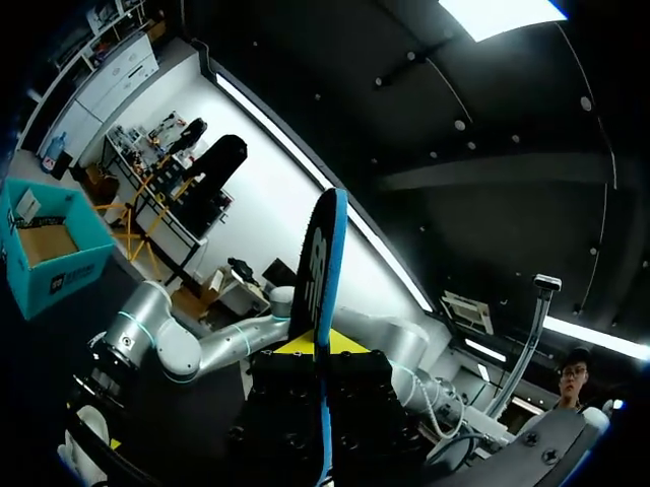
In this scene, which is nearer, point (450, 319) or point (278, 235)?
point (278, 235)

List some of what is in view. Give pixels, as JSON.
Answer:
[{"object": "insole", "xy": [323, 264]}]

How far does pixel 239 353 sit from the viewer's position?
476 mm

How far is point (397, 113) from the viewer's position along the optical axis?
6.411ft

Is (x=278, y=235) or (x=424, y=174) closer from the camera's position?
(x=424, y=174)

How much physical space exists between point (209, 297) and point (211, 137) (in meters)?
2.269

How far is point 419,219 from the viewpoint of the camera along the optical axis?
10.491 ft

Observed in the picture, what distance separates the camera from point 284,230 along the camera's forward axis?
3.156 metres

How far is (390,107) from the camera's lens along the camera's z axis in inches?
77.03

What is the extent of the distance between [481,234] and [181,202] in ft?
12.672

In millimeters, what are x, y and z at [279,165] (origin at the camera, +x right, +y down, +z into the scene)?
(-653, -1246, 3008)

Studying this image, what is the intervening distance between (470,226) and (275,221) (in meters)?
2.765

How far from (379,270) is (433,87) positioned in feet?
10.296

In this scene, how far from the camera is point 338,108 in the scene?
8.375 ft

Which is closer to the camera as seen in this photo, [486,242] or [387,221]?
[486,242]

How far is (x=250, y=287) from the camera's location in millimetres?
2533

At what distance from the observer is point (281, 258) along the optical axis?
10.444 ft

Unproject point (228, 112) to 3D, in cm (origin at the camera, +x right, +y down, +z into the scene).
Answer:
(-147.4, -211.7, 258.6)
